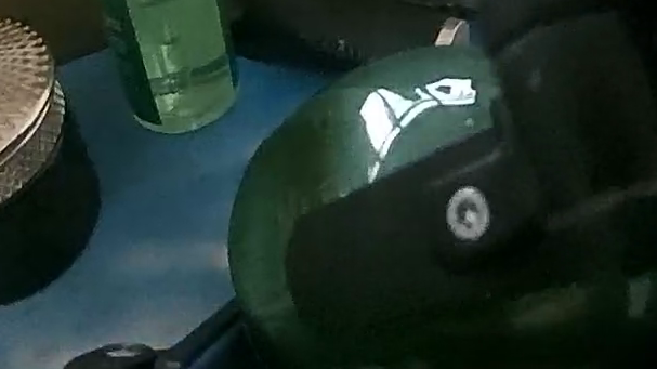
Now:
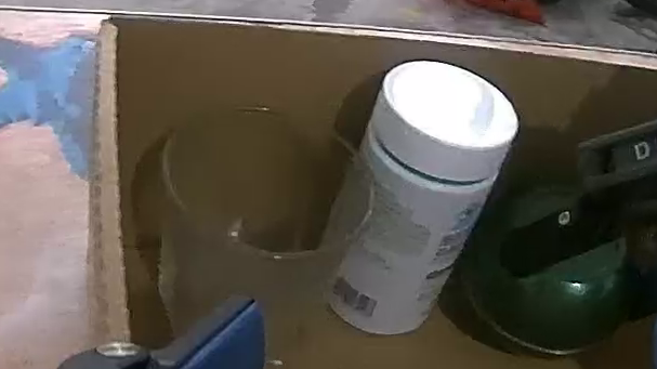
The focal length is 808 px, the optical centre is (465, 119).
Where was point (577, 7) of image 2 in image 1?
out of view
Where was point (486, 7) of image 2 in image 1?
out of view
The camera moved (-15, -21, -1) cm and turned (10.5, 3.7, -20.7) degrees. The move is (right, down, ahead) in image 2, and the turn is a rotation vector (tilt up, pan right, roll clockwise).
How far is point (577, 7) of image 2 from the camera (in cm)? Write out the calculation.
Match in image 1: out of view, so can't triangulate
Depth ≈ 195.2 cm
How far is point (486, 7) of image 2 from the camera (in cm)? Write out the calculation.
Match in image 1: out of view, so can't triangulate
Depth ≈ 177.9 cm
